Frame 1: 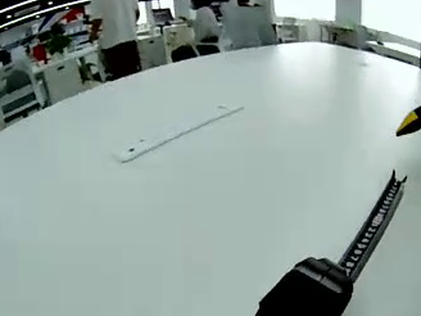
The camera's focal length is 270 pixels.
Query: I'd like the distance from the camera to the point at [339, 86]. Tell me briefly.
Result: Looks like 79.6 centimetres.
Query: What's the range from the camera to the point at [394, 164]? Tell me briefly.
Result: Roughly 38.5 centimetres.
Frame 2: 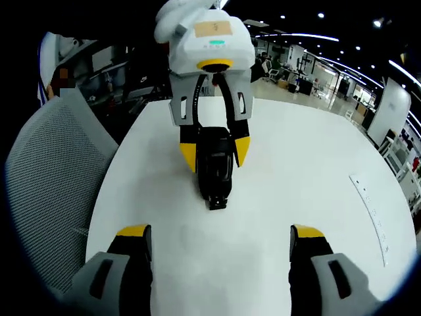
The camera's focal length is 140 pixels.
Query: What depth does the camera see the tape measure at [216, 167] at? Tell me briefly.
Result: About 16.9 centimetres.
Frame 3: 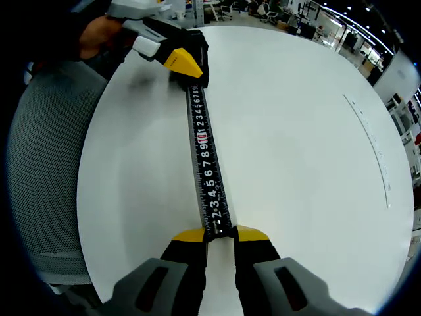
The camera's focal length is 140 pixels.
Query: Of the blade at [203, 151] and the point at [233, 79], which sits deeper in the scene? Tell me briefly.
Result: It would be the point at [233, 79].
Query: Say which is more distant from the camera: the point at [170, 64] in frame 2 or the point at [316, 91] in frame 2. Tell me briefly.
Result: I think the point at [316, 91] in frame 2.
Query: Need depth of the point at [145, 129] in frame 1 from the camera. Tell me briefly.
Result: I'd estimate 56.4 centimetres.
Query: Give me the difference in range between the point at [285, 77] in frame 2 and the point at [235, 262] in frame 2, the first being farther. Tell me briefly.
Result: Close to 352.5 centimetres.
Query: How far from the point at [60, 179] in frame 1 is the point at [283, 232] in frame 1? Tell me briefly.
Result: Close to 37.6 centimetres.
